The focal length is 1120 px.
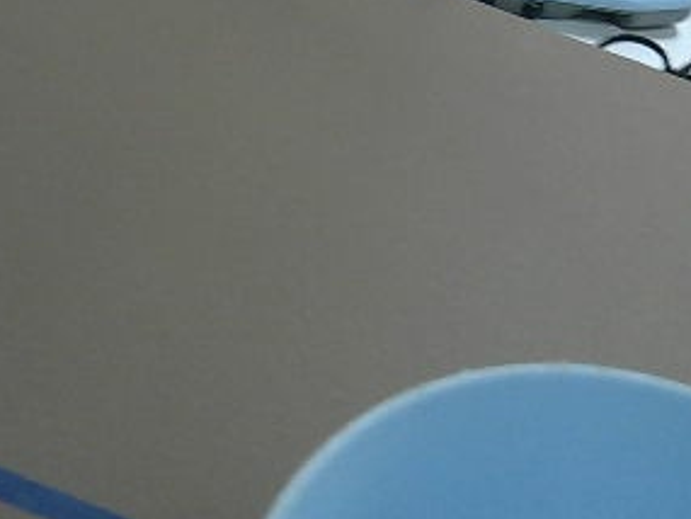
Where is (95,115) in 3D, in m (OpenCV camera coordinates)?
(-0.118, -0.069, 0.543)

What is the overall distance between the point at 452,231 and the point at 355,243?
0.047m

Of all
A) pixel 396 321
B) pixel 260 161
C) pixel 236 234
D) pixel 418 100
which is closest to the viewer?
pixel 396 321

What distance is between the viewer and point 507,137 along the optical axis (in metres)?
0.568

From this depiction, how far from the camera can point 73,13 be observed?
60.4 cm

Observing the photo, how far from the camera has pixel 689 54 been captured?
82.5 cm

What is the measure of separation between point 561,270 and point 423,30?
205mm

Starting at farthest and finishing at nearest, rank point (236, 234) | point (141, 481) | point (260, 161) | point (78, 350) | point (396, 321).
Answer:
1. point (260, 161)
2. point (236, 234)
3. point (396, 321)
4. point (78, 350)
5. point (141, 481)

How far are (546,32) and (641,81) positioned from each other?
6.7 centimetres

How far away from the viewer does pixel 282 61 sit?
595 millimetres

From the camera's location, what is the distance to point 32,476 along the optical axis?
386 mm

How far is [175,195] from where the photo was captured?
0.505 m

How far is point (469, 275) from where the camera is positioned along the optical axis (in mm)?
485

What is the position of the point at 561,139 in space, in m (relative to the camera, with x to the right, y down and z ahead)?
(0.112, -0.062, 0.572)

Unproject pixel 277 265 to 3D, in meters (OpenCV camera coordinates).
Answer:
(-0.028, 0.002, 0.478)

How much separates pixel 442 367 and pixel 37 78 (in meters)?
0.257

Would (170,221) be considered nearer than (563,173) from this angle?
Yes

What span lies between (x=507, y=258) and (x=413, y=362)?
81mm

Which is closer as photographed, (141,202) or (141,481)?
(141,481)

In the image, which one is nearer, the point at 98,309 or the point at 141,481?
the point at 141,481

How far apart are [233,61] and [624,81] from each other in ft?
0.720

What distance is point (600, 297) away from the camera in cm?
48.3

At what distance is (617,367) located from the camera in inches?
17.81
